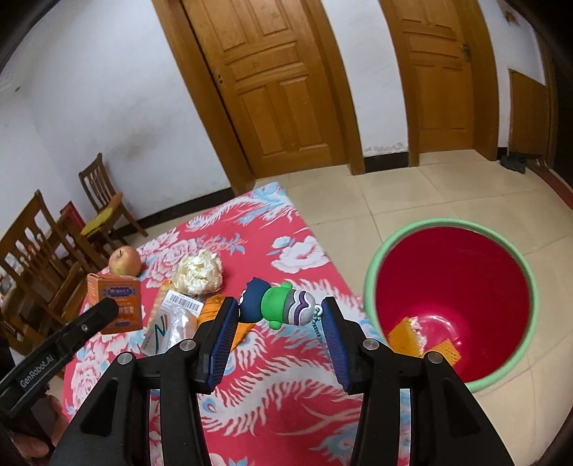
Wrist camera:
Q: How far is point column 439, row 171 from me, looking through this camera?
A: Roughly 1220 millimetres from the viewpoint.
Q: Distance between point column 239, row 369 and point column 449, row 208 please
A: 1297 millimetres
Q: Estimate the distance from the camera to point column 433, row 216.
A: It's 974 millimetres away.
Q: What's the distance from my viewpoint to point column 346, row 113?
A: Its depth is about 1171 millimetres.
Q: How far is point column 239, row 369 from where the picture was taken?
A: It's roughly 191 millimetres from the lens.
Q: How far off is point column 302, row 83 from whoever took this picture?
A: Around 1235 millimetres.
Q: Between point column 433, row 216 and point column 328, row 112, how far is it?
A: I get 1007 millimetres.
Q: If I'm looking through this camera, how far away is point column 328, row 112?
A: It's about 1359 millimetres away.
